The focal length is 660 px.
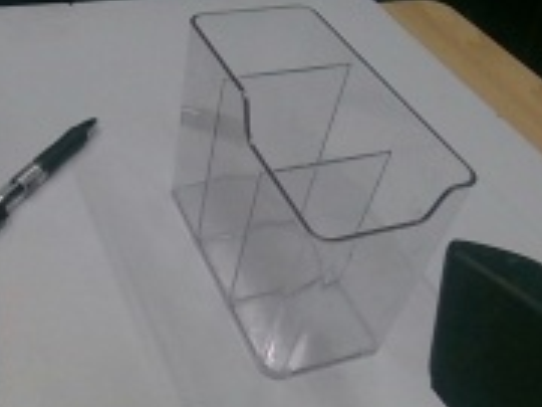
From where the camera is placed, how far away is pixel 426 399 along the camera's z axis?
0.30 m

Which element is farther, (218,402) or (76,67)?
(76,67)

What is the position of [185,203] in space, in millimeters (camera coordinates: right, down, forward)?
(-45, 0, 340)

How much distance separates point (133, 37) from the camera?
472 millimetres

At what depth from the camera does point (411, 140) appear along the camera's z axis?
0.27m

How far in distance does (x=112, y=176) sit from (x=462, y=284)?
11.23 inches

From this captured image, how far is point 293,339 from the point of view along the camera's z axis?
0.878 ft

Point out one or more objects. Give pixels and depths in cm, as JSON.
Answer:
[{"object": "pen", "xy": [22, 188], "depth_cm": 32.5}, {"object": "organizer", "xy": [305, 179], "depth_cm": 27.3}]

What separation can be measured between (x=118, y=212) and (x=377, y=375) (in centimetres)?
15.0

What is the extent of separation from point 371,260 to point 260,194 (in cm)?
4.8

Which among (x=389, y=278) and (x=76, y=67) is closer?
(x=389, y=278)

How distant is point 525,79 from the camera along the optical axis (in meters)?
0.57

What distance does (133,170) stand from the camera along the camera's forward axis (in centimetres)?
36.6

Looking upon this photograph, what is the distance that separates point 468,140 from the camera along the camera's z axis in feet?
1.49

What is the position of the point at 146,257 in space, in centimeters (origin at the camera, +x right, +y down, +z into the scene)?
(-6.2, 2.7, 31.9)

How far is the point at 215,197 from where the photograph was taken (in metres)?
0.30

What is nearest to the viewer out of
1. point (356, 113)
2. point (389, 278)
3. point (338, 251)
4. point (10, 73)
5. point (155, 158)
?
point (338, 251)
